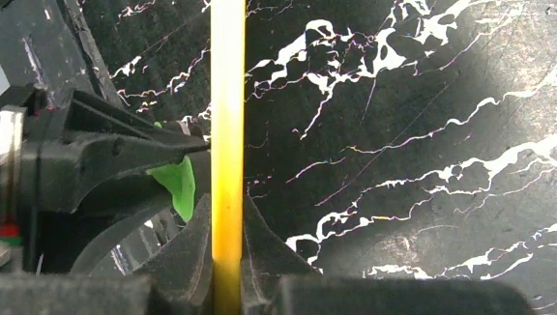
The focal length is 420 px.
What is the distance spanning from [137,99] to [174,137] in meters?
0.188

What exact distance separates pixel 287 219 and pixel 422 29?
177 millimetres

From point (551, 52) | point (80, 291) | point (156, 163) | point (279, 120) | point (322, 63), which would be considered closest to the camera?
point (80, 291)

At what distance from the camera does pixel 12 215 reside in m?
0.130

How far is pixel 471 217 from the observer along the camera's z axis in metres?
0.301

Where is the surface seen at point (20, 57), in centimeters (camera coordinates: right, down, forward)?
(-29.2, -11.4, 44.3)

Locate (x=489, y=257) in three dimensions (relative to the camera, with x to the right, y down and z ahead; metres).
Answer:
(0.143, 0.068, 0.303)

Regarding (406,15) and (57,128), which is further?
(406,15)

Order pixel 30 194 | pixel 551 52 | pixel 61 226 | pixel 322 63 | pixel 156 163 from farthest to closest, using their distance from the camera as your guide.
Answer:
pixel 322 63, pixel 551 52, pixel 156 163, pixel 61 226, pixel 30 194

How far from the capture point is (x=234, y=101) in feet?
0.270

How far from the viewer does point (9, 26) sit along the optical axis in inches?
17.32

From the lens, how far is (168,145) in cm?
20.4

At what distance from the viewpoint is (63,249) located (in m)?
0.160

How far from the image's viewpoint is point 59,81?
0.428 metres

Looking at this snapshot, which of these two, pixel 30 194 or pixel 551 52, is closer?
pixel 30 194

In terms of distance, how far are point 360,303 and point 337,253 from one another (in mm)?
321

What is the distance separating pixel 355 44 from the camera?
30.4 centimetres

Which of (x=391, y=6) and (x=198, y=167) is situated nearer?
(x=198, y=167)

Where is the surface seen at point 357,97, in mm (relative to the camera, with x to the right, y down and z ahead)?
(56, -44, 312)

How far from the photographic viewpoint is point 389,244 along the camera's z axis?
32.7cm

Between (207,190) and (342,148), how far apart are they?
0.144 metres

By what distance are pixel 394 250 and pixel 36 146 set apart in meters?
0.270

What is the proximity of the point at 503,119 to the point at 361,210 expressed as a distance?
0.373 ft
